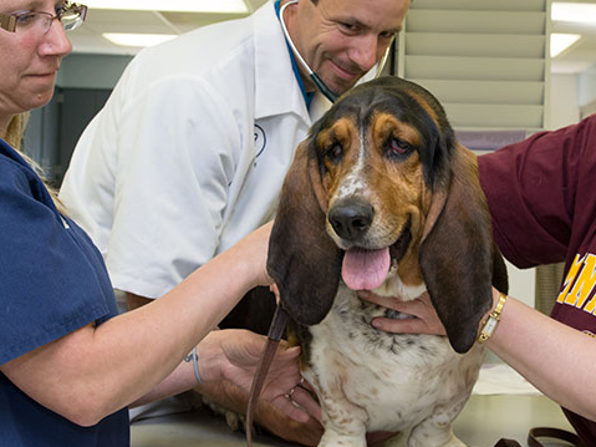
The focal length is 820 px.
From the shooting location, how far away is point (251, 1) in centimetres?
1080

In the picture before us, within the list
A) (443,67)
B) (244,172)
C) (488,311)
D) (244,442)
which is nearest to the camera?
(488,311)

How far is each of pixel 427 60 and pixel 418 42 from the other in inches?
3.0

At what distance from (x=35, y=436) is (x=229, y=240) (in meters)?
1.05

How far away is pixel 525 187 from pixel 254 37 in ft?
3.01

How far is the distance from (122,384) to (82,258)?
0.21 m

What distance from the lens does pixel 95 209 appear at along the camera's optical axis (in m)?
2.49

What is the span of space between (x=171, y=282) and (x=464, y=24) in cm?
169

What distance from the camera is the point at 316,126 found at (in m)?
1.64

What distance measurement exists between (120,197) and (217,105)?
1.16ft

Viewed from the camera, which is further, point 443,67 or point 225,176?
point 443,67

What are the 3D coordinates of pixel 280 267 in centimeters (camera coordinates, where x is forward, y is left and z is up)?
(151, 3, -8)

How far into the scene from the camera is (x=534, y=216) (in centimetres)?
205

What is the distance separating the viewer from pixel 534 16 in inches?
123

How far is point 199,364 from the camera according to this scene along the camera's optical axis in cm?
180

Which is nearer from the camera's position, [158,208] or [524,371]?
[524,371]

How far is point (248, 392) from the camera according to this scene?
1880 millimetres

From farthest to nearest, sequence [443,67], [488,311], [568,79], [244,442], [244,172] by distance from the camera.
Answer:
1. [568,79]
2. [443,67]
3. [244,172]
4. [244,442]
5. [488,311]

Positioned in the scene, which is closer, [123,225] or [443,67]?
[123,225]

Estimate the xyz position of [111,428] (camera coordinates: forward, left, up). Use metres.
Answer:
(1.53, 0.34, -0.37)

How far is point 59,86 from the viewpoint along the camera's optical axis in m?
16.0

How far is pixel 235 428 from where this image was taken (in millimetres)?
2059

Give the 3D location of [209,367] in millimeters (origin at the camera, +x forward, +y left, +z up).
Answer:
(1802, 190, -311)
